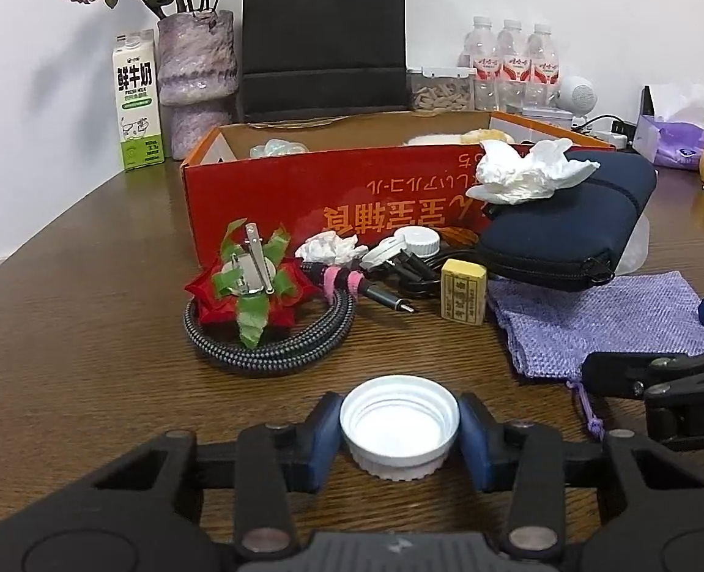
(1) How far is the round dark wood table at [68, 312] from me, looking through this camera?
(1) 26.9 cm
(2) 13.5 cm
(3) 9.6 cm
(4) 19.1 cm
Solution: (1) 26.9 cm
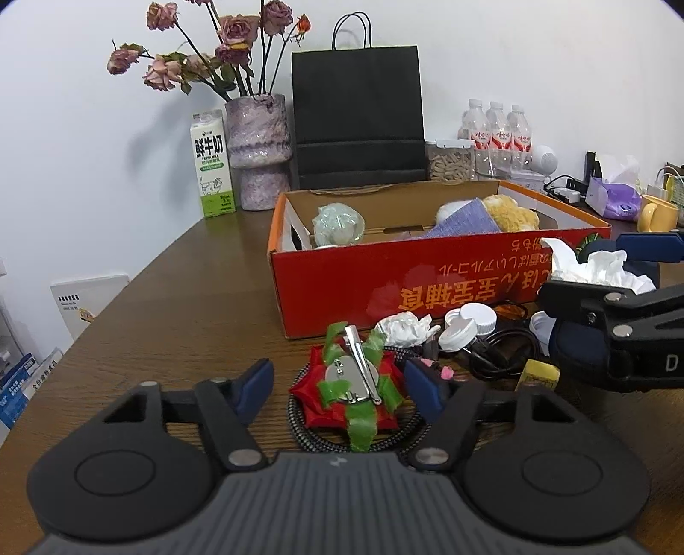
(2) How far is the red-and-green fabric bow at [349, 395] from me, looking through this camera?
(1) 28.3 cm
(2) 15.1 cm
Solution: (2) 15.1 cm
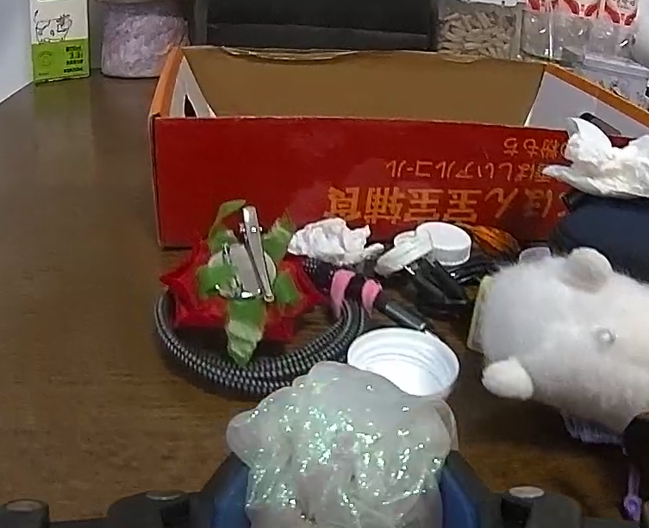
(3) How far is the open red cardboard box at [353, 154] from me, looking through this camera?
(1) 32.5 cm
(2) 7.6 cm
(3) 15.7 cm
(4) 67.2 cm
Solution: (1) 32.5 cm
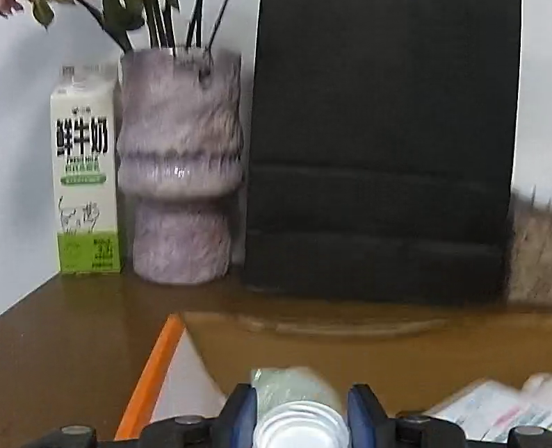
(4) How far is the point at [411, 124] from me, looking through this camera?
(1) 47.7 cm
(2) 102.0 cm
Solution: (1) 47.7 cm
